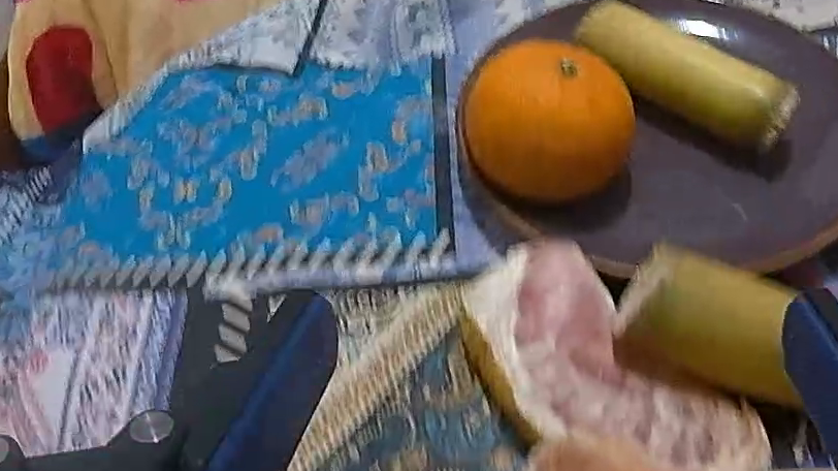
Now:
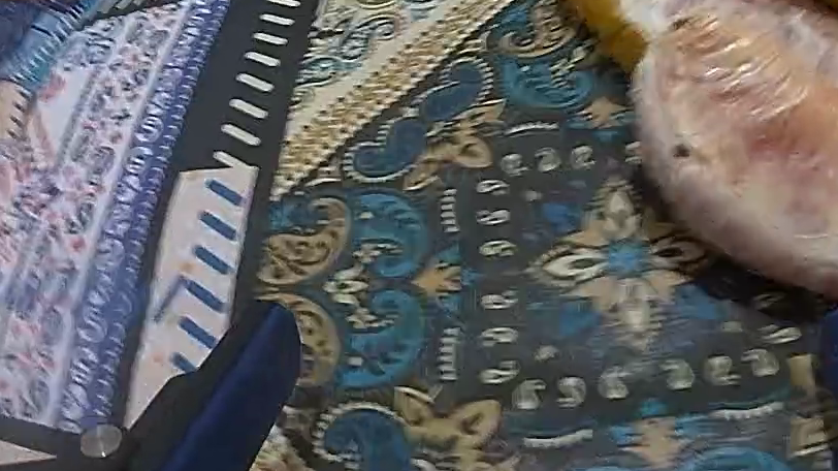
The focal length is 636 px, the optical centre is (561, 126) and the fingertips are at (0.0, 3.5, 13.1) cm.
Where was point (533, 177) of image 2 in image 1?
out of view
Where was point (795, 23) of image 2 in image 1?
[657, 404]
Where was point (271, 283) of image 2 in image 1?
out of view
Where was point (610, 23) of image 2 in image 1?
[507, 403]
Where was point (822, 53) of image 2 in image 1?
[675, 434]
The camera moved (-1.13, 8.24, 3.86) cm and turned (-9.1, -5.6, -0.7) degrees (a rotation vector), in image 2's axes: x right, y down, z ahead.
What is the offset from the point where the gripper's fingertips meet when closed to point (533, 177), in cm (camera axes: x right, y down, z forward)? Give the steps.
In image 1: out of view, so can't triangulate
Depth ~ 15.1 cm
Right of the camera = (x - centre x) * depth / focal length = (533 - 561) * 15.1 / 636 = -0.7 cm
Down from the camera = (y - centre y) * depth / focal length = (177 - 126) * 15.1 / 636 = 1.2 cm
From the fingertips = (right, down, depth) - fingertips = (-0.7, 1.2, 15.1) - (0.0, 3.5, 13.1) = (-0.7, -2.3, 2.0) cm
Between the fingers? no
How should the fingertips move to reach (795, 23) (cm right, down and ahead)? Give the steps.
In image 1: (657, 404)
Lens distortion: too large to triangulate
Depth ~ 14.9 cm
Right of the camera ~ 5.8 cm
Down from the camera ~ -2.6 cm
From the fingertips = (right, down, depth) - fingertips = (5.8, -2.6, 14.9) - (0.0, 3.5, 13.1) = (5.8, -6.1, 1.8) cm
Between the fingers? no
